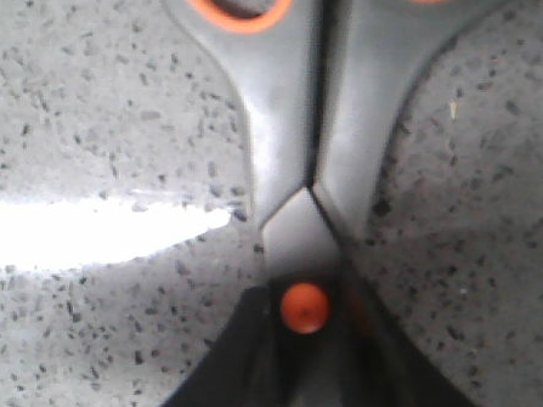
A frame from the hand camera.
<question>What's the z-distance of the scissors seen at [316, 86] from the camera?</question>
<answer>Approx. 4.4in.</answer>
<question>From the point at [431, 73], how far is the point at [445, 225]?</question>
<answer>Approx. 1.2in.</answer>
<question>Compute the norm of the vector from the point at [101, 114] to the scissors seen at [316, 86].</question>
<answer>Approx. 1.7in.</answer>
